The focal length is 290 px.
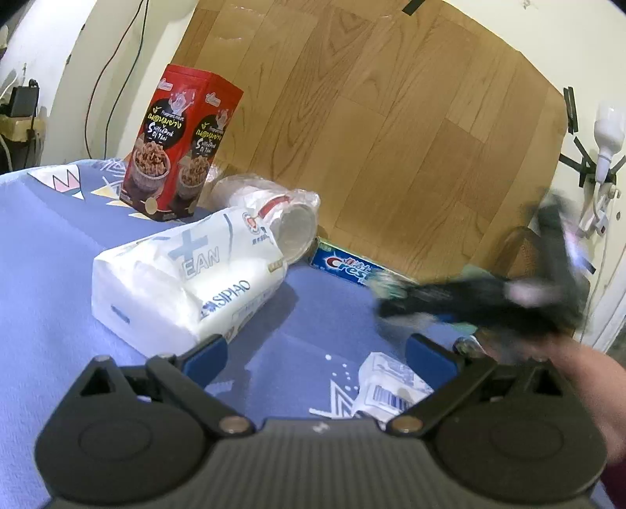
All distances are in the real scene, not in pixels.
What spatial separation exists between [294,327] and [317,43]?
0.440 metres

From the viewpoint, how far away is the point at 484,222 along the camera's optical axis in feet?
1.569

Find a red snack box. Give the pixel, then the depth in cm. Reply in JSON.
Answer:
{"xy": [176, 145], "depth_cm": 27.8}

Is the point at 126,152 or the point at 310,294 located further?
the point at 126,152

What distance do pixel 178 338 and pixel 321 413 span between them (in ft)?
0.330

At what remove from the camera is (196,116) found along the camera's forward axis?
271 millimetres

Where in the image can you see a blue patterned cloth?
(50, 274)

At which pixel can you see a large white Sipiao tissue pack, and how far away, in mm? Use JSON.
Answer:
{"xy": [184, 282], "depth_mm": 145}

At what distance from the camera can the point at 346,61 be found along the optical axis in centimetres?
38.7

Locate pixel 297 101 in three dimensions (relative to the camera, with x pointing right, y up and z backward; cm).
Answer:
(-3.8, 27.1, -41.9)

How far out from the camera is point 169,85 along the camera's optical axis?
0.255 m

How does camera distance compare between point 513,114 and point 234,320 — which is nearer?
point 234,320

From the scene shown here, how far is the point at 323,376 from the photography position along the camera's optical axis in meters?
0.205

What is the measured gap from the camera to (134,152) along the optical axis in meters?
0.286

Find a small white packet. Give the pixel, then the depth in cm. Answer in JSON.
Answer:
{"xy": [387, 387], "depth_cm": 19.8}

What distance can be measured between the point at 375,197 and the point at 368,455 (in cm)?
46.0

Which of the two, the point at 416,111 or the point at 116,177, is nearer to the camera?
the point at 116,177

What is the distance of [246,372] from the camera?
17.4 cm

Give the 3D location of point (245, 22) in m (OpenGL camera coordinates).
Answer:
(-0.129, 0.420, -0.353)

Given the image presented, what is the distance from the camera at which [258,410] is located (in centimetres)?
15.1

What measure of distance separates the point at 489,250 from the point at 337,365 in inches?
16.97
